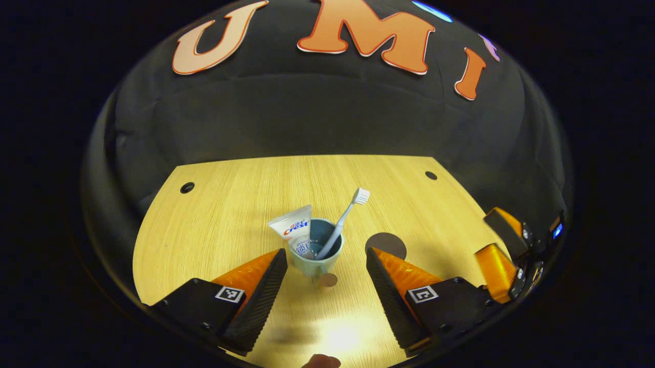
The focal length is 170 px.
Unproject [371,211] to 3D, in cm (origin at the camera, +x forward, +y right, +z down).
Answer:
(40.6, 11.4, 7.4)

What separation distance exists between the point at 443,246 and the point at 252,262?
0.424 metres

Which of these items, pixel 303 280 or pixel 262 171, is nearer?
pixel 303 280

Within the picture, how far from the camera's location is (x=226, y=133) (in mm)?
446

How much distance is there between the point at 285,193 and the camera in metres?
0.442

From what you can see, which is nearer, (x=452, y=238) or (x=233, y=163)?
(x=452, y=238)

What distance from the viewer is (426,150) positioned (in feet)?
2.097

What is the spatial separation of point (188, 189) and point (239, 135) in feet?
0.919

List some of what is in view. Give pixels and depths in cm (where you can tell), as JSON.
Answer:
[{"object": "pale blue-grey toothbrush", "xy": [332, 240]}, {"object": "pale green ceramic cup", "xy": [318, 255]}, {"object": "pale wooden desktop", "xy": [215, 225], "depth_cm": 32.7}, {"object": "white toothpaste tube", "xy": [294, 228]}]

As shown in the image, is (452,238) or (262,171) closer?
(452,238)

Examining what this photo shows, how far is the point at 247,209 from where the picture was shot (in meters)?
0.386

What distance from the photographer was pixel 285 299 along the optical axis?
0.212 m

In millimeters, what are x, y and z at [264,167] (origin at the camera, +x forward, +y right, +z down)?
(521, -213, -72)

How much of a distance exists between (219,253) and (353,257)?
0.938ft

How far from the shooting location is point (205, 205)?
374 millimetres

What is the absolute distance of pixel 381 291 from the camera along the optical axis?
9.1 cm

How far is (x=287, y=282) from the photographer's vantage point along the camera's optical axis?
24.2 cm

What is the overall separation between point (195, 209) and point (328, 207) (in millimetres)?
386
